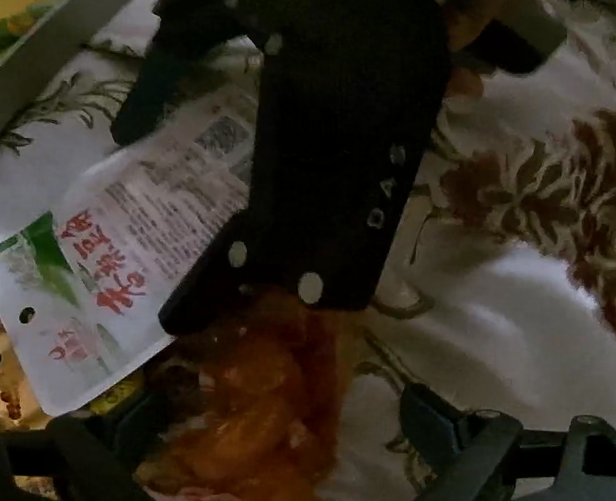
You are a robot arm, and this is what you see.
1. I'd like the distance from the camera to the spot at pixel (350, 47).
Around 10.7 centimeters
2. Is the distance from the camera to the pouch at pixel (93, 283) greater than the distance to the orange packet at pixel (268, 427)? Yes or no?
Yes
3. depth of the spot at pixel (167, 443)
Around 12.3 centimeters
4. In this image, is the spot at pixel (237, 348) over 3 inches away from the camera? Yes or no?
Yes
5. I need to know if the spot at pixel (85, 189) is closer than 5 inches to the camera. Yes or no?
No
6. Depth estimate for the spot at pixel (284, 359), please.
Around 14.4 centimeters
